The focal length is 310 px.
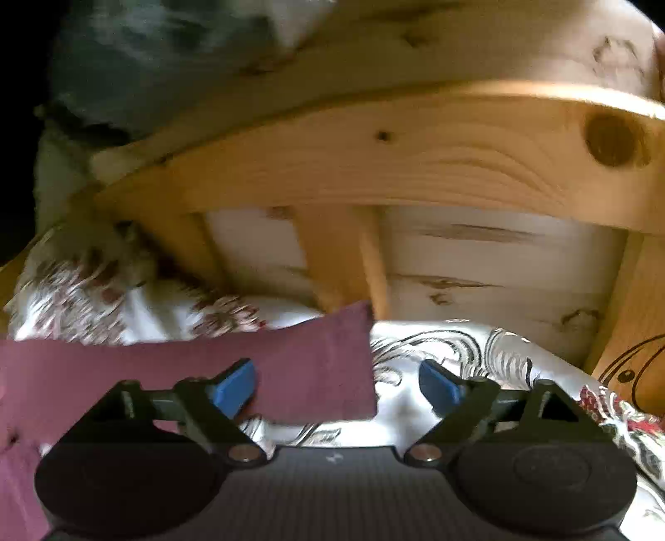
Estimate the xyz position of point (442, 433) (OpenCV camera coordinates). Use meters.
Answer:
(0.024, 0.034, 0.063)

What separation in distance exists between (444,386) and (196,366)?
0.157 m

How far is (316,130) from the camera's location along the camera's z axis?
0.479ft

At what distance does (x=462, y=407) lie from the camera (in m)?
0.075

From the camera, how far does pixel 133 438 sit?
0.052 metres

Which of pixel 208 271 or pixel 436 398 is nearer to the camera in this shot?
pixel 436 398

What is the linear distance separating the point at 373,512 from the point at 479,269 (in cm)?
16.5

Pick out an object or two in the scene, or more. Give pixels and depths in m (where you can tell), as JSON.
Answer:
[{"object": "maroon sleeve", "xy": [307, 366]}, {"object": "rail", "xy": [395, 166], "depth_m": 0.136}]

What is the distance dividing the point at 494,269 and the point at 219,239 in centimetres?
24.0

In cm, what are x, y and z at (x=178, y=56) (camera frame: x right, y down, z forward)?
(-6.9, -10.1, 9.3)

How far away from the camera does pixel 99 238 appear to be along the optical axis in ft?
0.954

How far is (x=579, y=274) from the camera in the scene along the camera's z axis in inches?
5.44

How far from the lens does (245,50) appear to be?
9.5cm

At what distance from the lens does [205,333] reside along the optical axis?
0.233 metres

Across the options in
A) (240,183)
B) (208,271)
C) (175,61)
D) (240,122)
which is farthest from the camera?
(208,271)

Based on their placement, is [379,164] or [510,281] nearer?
[379,164]

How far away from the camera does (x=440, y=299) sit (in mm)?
195

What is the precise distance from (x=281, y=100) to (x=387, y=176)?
7.2 centimetres
